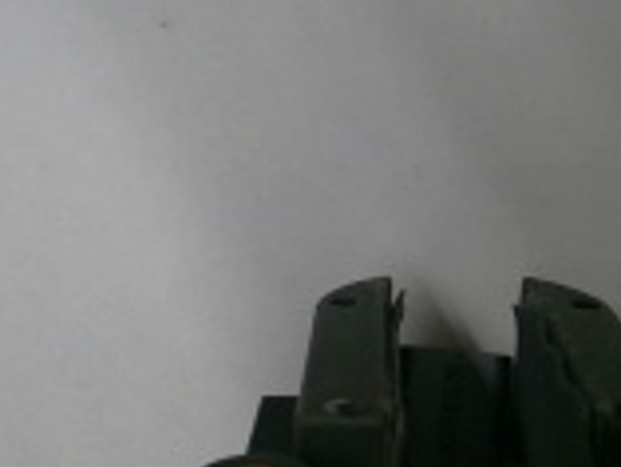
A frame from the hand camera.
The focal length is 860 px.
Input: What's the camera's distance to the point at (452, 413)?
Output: approx. 3 inches
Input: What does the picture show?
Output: A dark two-fingered gripper is open over a plain, pale grey surface with nothing between its fingers.
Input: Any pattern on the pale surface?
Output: No, it's plain with soft shadows
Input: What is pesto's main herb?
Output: Basil
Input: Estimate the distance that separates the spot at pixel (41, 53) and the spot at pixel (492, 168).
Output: approx. 3 inches
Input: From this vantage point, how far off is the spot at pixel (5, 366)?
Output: approx. 5 inches
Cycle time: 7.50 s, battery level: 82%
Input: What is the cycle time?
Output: 7.50 s
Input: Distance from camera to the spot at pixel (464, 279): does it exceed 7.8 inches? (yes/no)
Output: no
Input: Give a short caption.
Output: Open gripper above a bare surface
